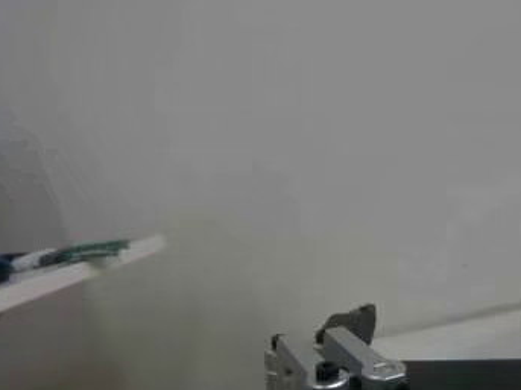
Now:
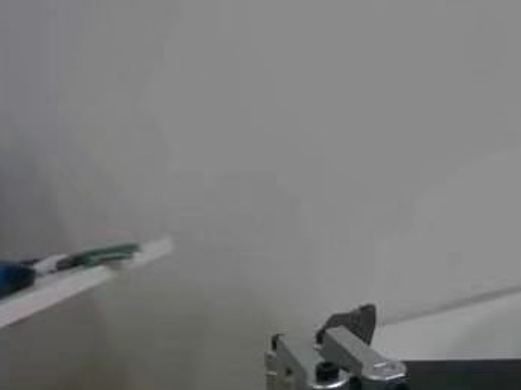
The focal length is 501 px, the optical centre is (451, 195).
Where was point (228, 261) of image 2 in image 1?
[227, 262]
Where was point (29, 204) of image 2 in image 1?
[28, 195]
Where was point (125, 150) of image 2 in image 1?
[125, 142]
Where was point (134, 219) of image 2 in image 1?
[132, 214]
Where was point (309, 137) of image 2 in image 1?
[314, 133]
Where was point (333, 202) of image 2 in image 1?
[337, 203]
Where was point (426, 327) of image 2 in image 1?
[430, 340]
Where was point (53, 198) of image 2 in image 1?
[52, 189]
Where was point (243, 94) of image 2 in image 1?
[248, 87]
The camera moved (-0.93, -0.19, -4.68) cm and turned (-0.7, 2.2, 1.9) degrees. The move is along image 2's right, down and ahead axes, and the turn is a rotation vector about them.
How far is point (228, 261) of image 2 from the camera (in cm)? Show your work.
Same point in image 1: (227, 262)
Lens distortion: small
Corrected for the turn = (227, 262) rotated by (0.7, -2.2, -1.9) degrees = (206, 265)
Parallax in x = 206 - 228 = -22 px
Pixels from centre = 206 - 451 = -245 px
Depth = (focal length · move right - pixels from centre · move ahead) / parallax = (501 · (-0.93) - (-245) · (-4.68)) / (-22) = (-465.93 - 1146.6) / (-22) = -1612.53 / (-22) = 73.3 cm
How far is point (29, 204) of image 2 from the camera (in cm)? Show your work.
Same point in image 1: (28, 195)
Lens distortion: too large to triangulate
Depth by eye ≈ 74.6 cm
